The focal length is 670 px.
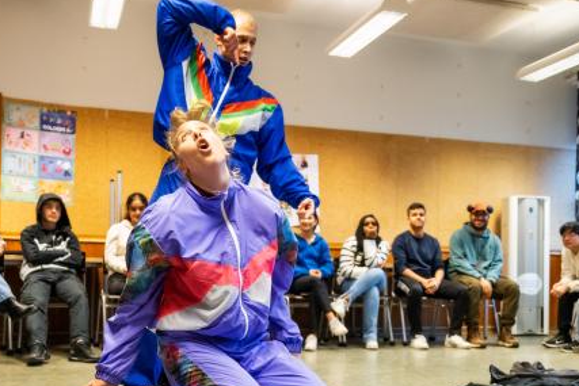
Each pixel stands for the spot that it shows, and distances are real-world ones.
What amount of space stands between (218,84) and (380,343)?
414cm

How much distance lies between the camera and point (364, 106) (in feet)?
25.4

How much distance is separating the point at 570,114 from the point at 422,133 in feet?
7.00

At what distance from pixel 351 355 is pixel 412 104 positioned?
3.78 metres

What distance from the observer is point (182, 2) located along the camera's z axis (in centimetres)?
258

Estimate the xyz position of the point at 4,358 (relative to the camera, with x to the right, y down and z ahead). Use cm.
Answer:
(-197, 115, 462)

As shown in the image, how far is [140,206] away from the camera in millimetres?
5655

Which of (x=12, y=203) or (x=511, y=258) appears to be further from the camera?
(x=511, y=258)

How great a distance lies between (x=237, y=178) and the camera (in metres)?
2.55

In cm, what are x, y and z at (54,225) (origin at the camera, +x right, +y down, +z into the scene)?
(-180, 25, 519)

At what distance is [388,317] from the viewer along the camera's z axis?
20.5ft

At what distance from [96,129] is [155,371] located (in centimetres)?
501

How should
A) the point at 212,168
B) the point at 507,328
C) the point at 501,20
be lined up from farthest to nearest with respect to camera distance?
1. the point at 501,20
2. the point at 507,328
3. the point at 212,168

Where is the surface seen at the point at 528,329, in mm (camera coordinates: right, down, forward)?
(2694, 1545, 7424)

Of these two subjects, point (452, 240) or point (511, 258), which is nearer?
point (452, 240)

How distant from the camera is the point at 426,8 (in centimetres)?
694

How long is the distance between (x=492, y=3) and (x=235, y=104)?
16.4 ft

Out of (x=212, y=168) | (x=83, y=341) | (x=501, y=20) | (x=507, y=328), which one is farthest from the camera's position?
(x=501, y=20)

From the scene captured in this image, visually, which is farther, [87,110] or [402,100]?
[402,100]

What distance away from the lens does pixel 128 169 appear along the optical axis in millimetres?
6771

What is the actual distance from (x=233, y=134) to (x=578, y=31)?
6449mm

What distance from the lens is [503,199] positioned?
8.07m

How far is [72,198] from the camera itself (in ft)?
21.5
